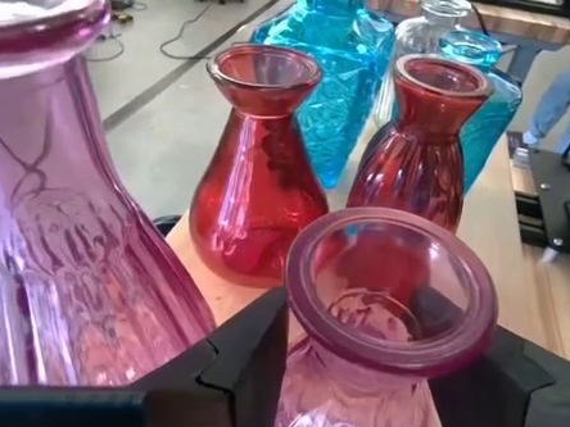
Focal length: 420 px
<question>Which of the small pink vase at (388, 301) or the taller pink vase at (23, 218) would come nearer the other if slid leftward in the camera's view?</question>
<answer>the small pink vase</answer>
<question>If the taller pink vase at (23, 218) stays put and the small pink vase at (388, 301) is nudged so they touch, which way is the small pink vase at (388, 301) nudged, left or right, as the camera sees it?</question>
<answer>left</answer>
